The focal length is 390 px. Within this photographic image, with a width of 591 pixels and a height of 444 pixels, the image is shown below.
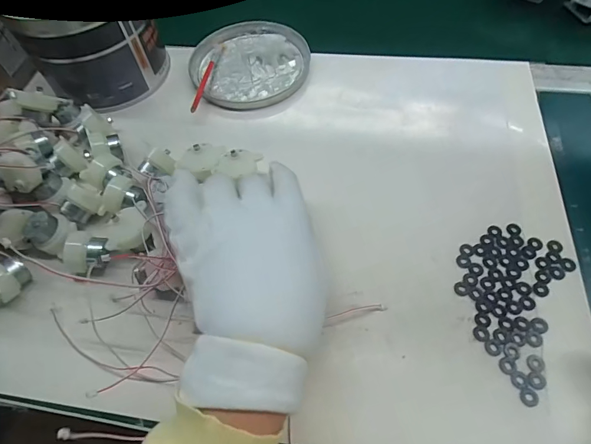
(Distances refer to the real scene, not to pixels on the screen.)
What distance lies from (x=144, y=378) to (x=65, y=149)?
0.213m

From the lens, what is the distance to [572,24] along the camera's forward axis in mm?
457

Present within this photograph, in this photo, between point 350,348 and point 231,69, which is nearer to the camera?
point 350,348

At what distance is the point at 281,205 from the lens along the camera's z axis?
0.255 meters

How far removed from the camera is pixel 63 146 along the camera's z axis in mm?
341

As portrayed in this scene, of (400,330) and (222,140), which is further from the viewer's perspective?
(222,140)

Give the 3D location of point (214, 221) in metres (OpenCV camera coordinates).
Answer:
(-0.047, 0.000, 0.227)

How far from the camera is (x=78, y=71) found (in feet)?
1.248

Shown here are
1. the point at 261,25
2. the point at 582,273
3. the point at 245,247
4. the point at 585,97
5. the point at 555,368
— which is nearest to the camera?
the point at 245,247

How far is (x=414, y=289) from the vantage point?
0.285m

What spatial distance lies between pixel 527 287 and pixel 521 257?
0.025 meters

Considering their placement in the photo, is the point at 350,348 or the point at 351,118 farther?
the point at 351,118

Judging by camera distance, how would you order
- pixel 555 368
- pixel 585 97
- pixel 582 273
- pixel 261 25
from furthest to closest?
pixel 261 25 → pixel 585 97 → pixel 582 273 → pixel 555 368

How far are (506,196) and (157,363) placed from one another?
0.300 meters

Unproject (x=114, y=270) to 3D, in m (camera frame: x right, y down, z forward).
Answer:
(-0.147, 0.039, 0.314)

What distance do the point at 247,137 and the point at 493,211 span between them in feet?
0.736

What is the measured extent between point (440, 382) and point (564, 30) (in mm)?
456

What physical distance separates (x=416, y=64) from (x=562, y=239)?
229mm

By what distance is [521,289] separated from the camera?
279 millimetres

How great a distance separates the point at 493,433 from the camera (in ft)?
0.777

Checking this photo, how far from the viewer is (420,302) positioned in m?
0.280

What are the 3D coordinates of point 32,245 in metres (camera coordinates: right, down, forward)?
(-0.211, 0.019, 0.310)

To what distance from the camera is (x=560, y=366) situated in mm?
251
